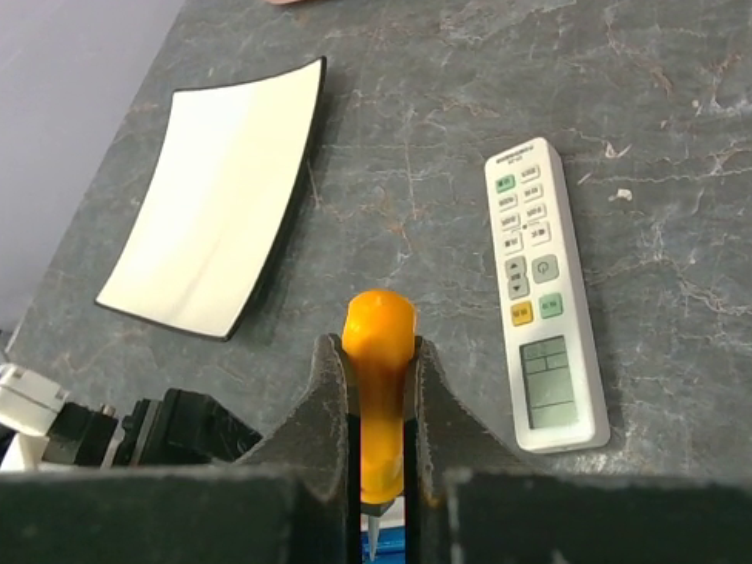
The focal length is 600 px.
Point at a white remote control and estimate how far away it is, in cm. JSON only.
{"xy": [555, 379], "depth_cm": 25.4}
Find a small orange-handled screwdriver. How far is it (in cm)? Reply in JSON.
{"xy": [381, 325], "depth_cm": 12.4}
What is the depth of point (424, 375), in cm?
12.5
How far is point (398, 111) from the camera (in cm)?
39.9
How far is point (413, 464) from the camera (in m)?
0.098
